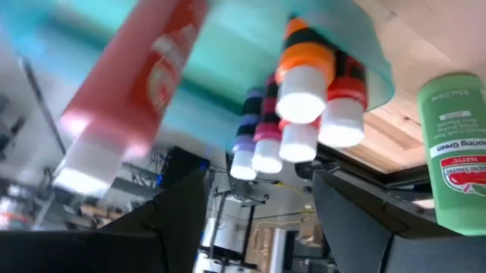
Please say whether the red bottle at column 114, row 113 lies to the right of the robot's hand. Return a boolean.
False
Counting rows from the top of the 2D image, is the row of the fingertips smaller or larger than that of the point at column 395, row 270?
The row number is smaller for the fingertips.
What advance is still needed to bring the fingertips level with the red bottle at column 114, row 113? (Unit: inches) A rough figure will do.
The along-axis distance from the fingertips to the red bottle at column 114, row 113 works out to 1 inch.
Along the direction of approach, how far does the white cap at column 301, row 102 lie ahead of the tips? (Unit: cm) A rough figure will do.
In the pointing direction, the distance still to close between the jaws and the white cap at column 301, row 102 is 4 centimeters.
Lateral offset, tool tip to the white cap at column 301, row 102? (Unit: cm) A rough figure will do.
To line the gripper up with the white cap at column 301, row 102, it needs to move 2 centimeters to the right.
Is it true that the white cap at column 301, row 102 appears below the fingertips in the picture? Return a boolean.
False.
